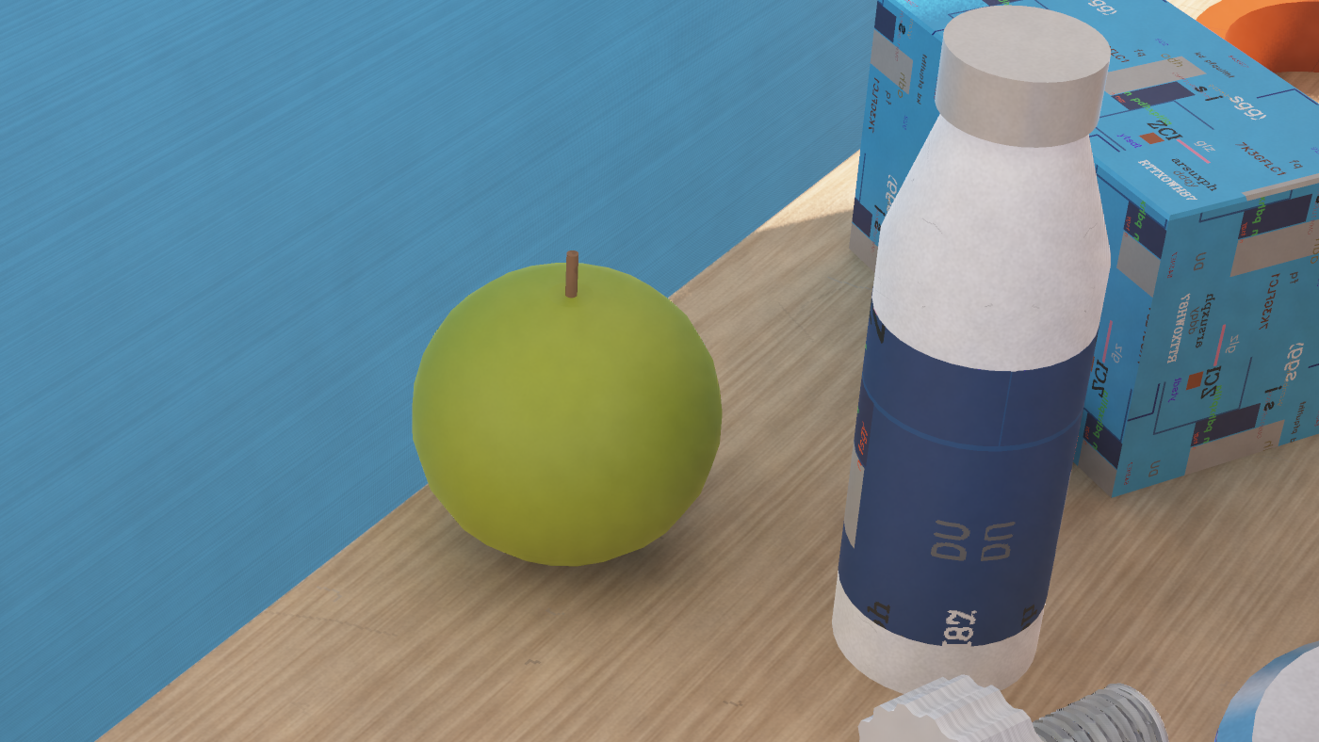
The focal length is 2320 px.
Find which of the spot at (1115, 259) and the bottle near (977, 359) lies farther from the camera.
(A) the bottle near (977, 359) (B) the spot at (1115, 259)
B
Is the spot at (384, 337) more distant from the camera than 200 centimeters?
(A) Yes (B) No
B
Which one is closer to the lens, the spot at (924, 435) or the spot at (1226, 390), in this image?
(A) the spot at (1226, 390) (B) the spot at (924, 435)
B
